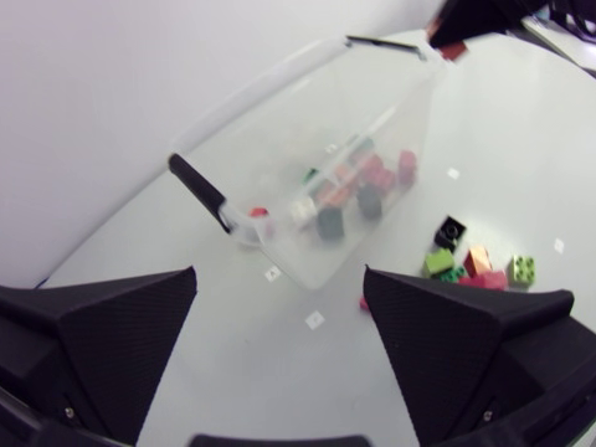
**Question:** Depth estimate for the container at (267, 113), please. (Unit: inches)
**Answer:** 13.1in

**Question:** Which is closer to where the photo was taken from, the point at (240, 93) or the point at (411, 378)?
**Answer:** the point at (411, 378)

**Question:** Distance of the point at (148, 19) from camera < 10in? (Y/N)
**Answer:** N

